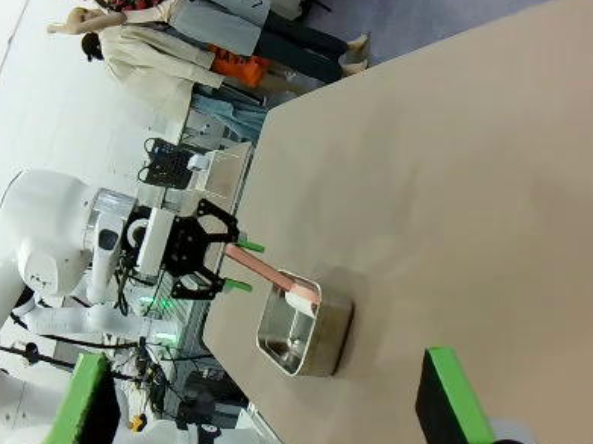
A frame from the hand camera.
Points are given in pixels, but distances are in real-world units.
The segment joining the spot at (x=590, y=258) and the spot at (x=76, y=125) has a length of 5.0 m.
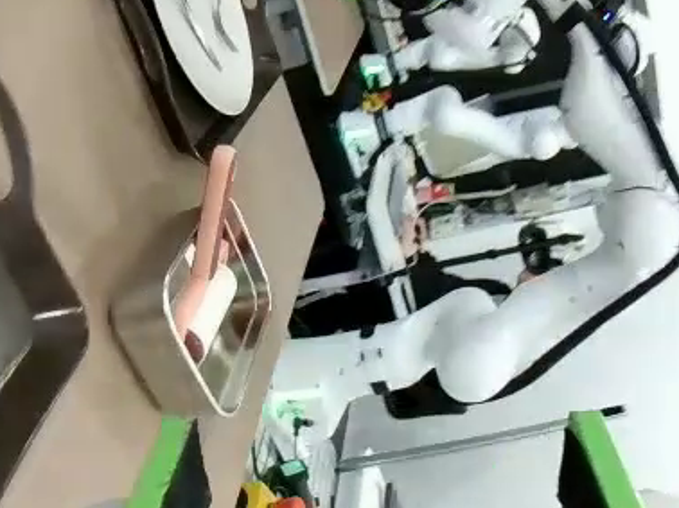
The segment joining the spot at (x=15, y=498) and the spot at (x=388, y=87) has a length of 2.3 m.
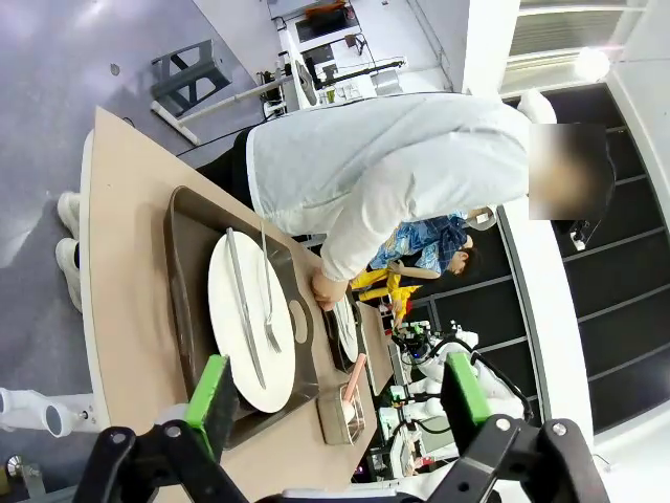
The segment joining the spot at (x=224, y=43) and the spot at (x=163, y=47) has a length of 1.2 m.
